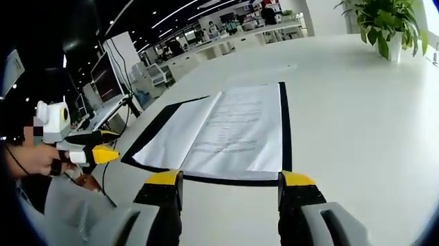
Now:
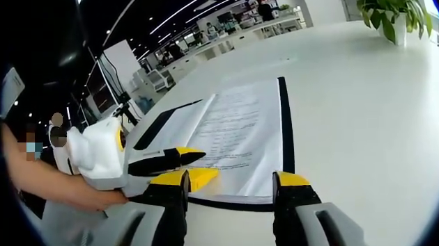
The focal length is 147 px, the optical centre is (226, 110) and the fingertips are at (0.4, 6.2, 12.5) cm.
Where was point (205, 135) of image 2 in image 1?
[214, 125]
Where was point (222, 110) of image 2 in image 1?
[229, 106]
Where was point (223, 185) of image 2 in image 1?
[231, 166]
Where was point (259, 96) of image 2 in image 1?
[262, 97]
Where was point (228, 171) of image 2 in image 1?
[236, 153]
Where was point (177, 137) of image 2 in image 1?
[187, 127]
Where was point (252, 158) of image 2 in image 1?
[257, 144]
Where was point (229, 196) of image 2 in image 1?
[236, 174]
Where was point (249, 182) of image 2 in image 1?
[255, 162]
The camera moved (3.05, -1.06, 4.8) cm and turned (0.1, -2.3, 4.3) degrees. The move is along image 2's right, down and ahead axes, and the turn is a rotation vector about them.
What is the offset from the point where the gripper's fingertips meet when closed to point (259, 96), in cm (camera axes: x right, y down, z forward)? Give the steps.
Same point in image 1: (262, 97)
Lens distortion: small
Corrected for the turn = (262, 97) rotated by (-0.1, 2.3, -4.3) degrees = (267, 94)
Parallax in x = 267 - 259 = 8 px, too small to triangulate
Depth ~ 32.1 cm
Right of the camera = (x - centre x) * depth / focal length = (259 - 226) * 32.1 / 147 = 7.2 cm
Down from the camera = (y - centre y) * depth / focal length = (96 - 110) * 32.1 / 147 = -3.1 cm
Offset = (right, down, depth) - fingertips = (7.2, -3.1, 32.1) - (0.4, 6.2, 12.5) = (6.8, -9.3, 19.6) cm
Between the fingers? no
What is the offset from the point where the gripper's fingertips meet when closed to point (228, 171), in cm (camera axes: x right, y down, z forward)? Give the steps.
Same point in image 1: (236, 153)
Lens distortion: small
Corrected for the turn = (236, 153) rotated by (-0.1, 2.3, -4.3) degrees = (245, 152)
Parallax in y = 152 - 171 = -19 px
Pixels from centre = 152 - 110 = 42 px
Depth = (focal length * move down - pixels from centre * move ahead) / parallax = (147 * (-1.06) - 42 * 4.8) / (-19) = (-155.82 - 201.6) / (-19) = -357.42 / (-19) = 18.8 cm
Right of the camera ~ 0.2 cm
Down from the camera ~ 8.4 cm
Offset = (right, down, depth) - fingertips = (0.2, 8.4, 18.8) - (0.4, 6.2, 12.5) = (-0.2, 2.2, 6.3) cm
Between the fingers? no
